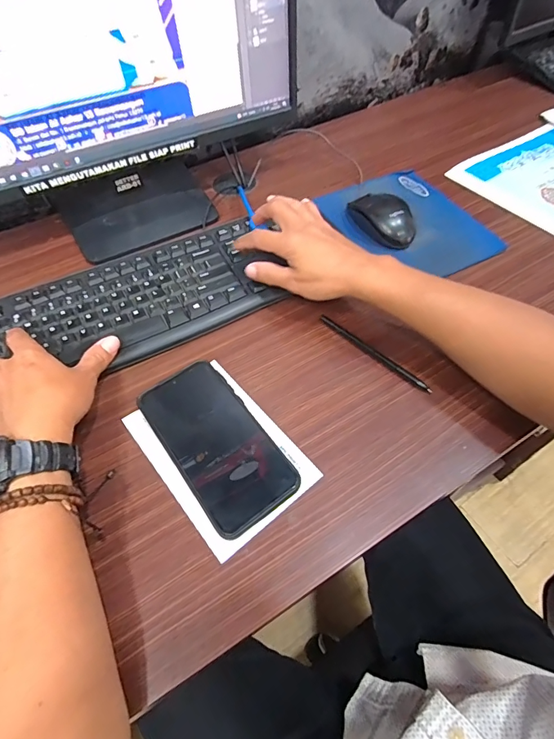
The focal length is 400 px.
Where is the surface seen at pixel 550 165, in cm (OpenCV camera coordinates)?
(41.5, -31.0, 60.4)

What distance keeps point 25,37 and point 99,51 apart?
6.7 centimetres

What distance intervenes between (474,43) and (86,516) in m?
1.084

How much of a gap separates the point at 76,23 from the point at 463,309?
1.528 feet

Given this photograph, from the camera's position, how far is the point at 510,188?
574 mm

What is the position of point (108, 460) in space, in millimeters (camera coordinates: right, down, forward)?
(-151, 82, 358)

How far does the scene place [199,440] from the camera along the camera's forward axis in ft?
1.166

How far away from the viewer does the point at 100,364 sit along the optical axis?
388 millimetres

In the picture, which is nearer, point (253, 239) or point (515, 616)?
point (253, 239)

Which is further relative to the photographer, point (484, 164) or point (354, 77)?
point (354, 77)

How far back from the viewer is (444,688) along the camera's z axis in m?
0.429

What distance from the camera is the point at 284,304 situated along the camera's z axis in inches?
18.16

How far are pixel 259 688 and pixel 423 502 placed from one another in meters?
0.326

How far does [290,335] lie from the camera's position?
435 millimetres

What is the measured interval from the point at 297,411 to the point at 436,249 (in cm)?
31.6

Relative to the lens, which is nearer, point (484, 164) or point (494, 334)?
point (494, 334)

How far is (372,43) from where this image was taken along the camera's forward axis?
0.699 metres

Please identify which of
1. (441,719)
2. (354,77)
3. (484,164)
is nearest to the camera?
(441,719)

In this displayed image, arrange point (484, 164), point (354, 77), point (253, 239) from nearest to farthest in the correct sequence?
point (253, 239), point (484, 164), point (354, 77)

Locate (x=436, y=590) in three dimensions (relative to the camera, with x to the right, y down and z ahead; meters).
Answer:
(0.209, 0.288, 0.520)

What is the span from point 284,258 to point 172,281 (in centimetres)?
13.9

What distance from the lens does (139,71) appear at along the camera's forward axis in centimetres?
44.6

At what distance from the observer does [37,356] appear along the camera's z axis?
1.138ft
